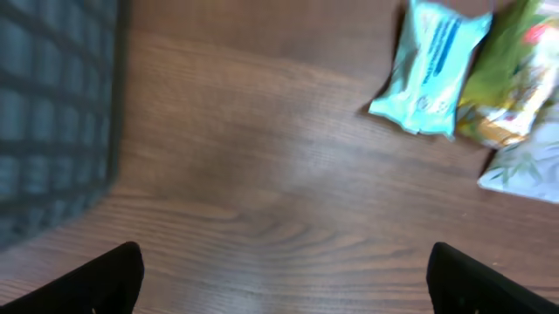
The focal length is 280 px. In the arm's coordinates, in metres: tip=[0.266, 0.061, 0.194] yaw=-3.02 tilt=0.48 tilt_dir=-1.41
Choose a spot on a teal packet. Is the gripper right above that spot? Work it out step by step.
Teal packet: pixel (428, 65)
Spot straight below the gripper: (283, 195)
Gap right in the image ≈ 0.131 m
Gap up in the image ≈ 0.122 m
Image right, in the arm's axes = (cos(yaw), sin(yaw)) = (cos(-3.02), sin(-3.02)) = (-0.993, -0.121)
Image up, in the arm's axes = (-sin(yaw), cos(yaw)) = (0.121, -0.993)
Move = gap right * image right + gap up * image up = 0.131 * (-0.993, -0.121) + 0.122 * (0.121, -0.993) = (-0.115, -0.137) m
Target = tip + move = (0.266, 0.061) + (-0.115, -0.137) = (0.151, -0.076) m
Length of the move = sqrt((-0.115)^2 + (-0.137)^2) = 0.179 m
Lined up (within 0.02 m)? 0.179 >= 0.02, so no
